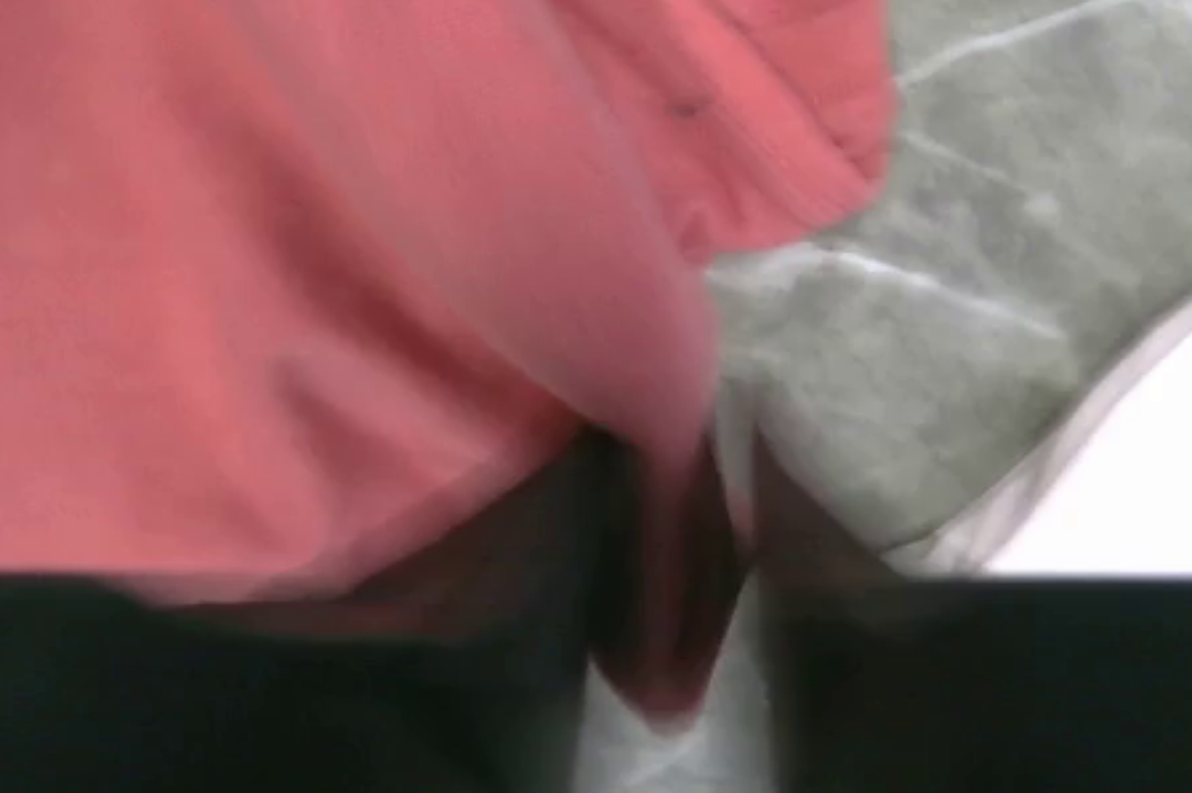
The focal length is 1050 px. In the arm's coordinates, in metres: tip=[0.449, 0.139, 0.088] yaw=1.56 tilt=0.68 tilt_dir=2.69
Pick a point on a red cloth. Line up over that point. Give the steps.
Red cloth: pixel (331, 54)
Going straight down, the gripper lands at: (673, 392)
Error right in the image ≈ -0.044 m
Error up in the image ≈ 0.048 m
Image right, in the arm's axes = (cos(yaw), sin(yaw)) = (cos(1.56), sin(1.56)) = (0.011, 1.000)
Image up, in the arm's axes = (-sin(yaw), cos(yaw)) = (-1.000, 0.011)
Move = error right · image right + error up · image up = -0.044 · (0.011, 1.000) + 0.048 · (-1.000, 0.011) = (-0.048, -0.043) m
Goal = tip + move = (0.449, 0.139) + (-0.048, -0.043) = (0.401, 0.096) m
Distance to move = √((-0.048)² + (-0.043)²) = 0.064 m
Lined up to begin with (within 0.02 m)? 0.064 ≥ 0.02, so no
